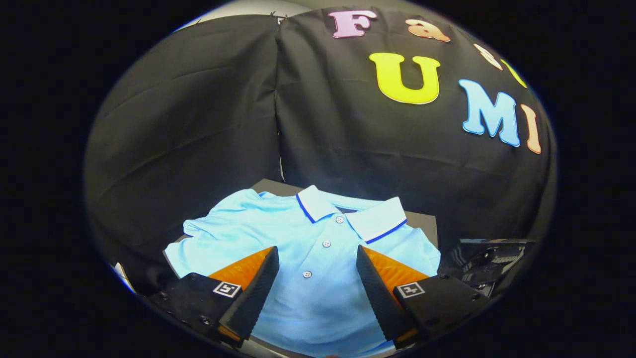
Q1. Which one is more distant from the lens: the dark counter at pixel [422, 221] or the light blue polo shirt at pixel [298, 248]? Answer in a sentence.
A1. Ranking the dark counter at pixel [422, 221] and the light blue polo shirt at pixel [298, 248] by depth, the farther comes out as the dark counter.

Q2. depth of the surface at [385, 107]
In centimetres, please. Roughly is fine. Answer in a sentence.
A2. The distance between the lens and the surface at [385, 107] is 60 centimetres.

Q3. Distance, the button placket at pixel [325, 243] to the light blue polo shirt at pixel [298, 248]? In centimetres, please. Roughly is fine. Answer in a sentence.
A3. From the button placket at pixel [325, 243] to the light blue polo shirt at pixel [298, 248] it is 3 centimetres.

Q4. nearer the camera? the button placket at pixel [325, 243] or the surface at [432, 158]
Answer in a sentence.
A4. Between the button placket at pixel [325, 243] and the surface at [432, 158], the one closer to the camera is the button placket at pixel [325, 243].

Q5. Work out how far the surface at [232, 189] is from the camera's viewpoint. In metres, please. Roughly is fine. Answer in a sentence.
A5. The surface at [232, 189] sits 0.70 metres from the camera.

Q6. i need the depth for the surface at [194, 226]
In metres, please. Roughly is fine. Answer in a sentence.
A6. The camera is separated from the surface at [194, 226] by 0.19 metres.

